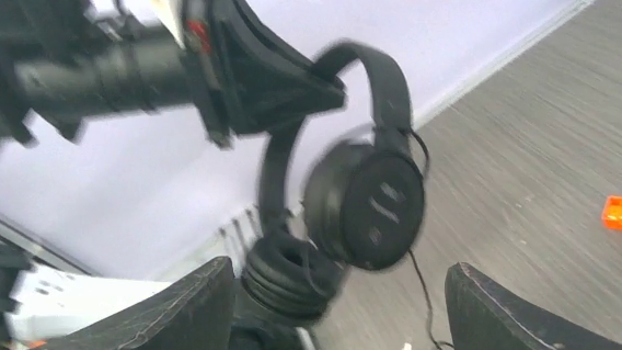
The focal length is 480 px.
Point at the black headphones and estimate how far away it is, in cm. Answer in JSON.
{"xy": [365, 185], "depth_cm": 24.2}
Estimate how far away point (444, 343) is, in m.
0.545
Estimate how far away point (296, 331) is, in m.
0.644
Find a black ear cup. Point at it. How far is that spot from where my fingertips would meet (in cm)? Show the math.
Where the fingertips would meet: pixel (338, 271), depth: about 14.9 cm
Black ear cup: pixel (294, 293), depth: about 29.6 cm
Ahead = object depth - fingertip depth = 29.6 - 14.9 = 14.7 cm
Right of the fingertips: about -3.1 cm
Down from the fingertips: about 3.1 cm
Total distance = sqrt(ahead^2 + right^2 + down^2) = sqrt(14.7^2 + (-3.1)^2 + 3.1^2) = 15.3 cm
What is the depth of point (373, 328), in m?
0.599
